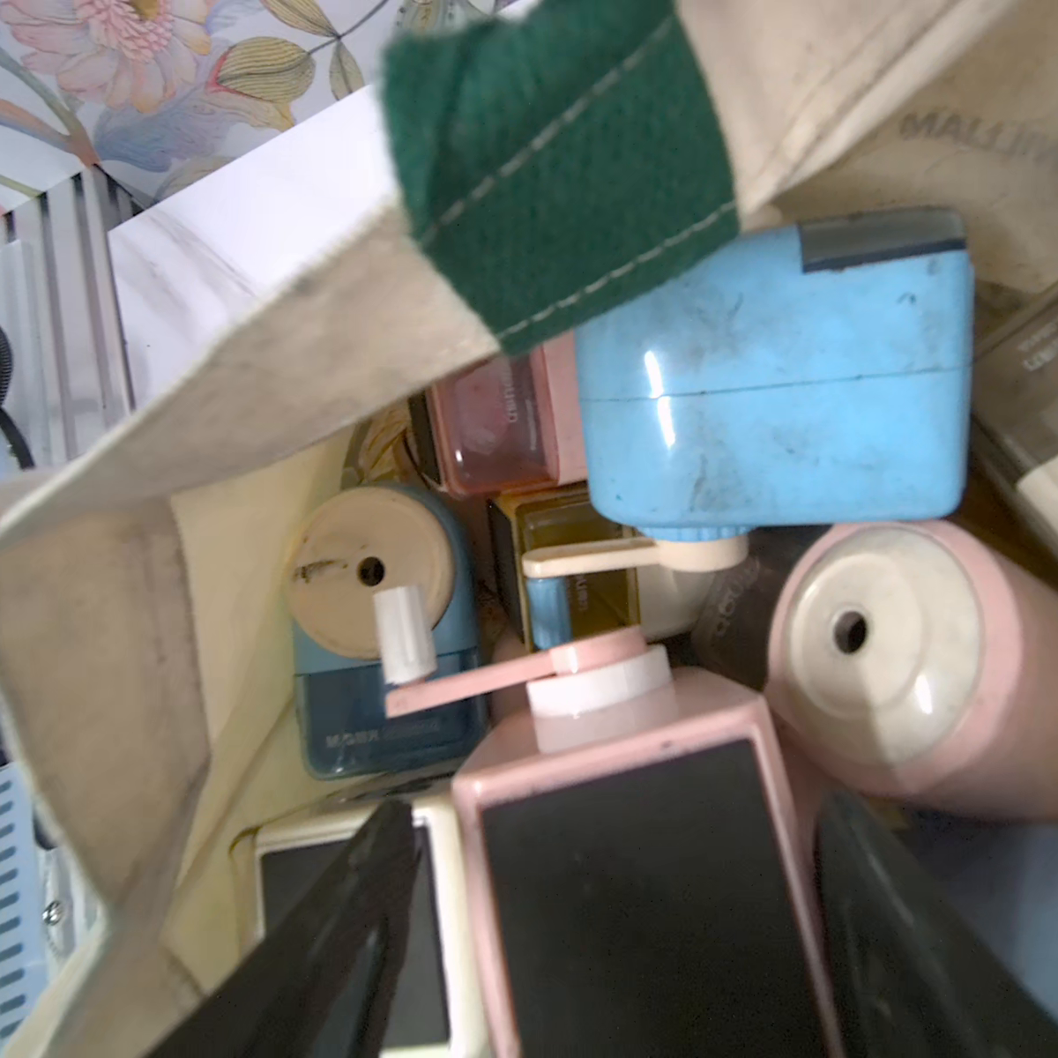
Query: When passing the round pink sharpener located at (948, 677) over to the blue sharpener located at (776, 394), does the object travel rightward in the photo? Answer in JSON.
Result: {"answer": "no"}
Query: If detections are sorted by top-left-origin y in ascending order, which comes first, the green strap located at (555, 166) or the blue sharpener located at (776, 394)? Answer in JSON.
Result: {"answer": "the green strap"}
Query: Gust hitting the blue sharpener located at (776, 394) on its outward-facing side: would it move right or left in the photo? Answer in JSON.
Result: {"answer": "left"}
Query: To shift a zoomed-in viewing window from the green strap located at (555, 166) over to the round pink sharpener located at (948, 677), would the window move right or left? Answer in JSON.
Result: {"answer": "right"}
